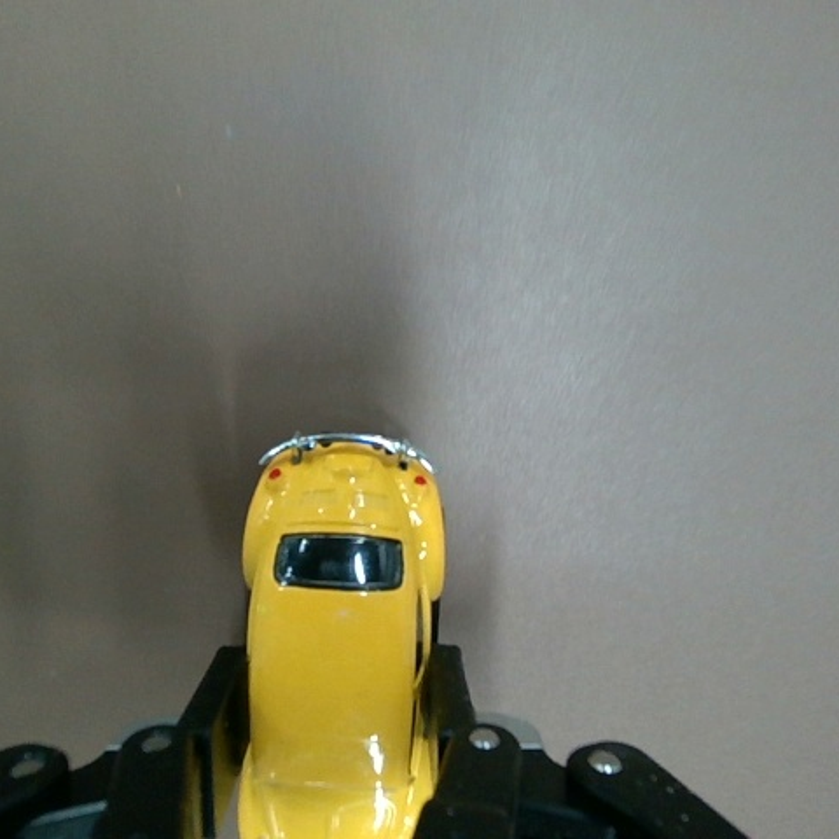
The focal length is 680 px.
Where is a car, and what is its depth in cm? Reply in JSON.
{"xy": [345, 523], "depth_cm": 13.8}
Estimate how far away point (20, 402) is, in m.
0.17
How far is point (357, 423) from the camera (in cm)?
17.2
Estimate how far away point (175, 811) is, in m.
0.09
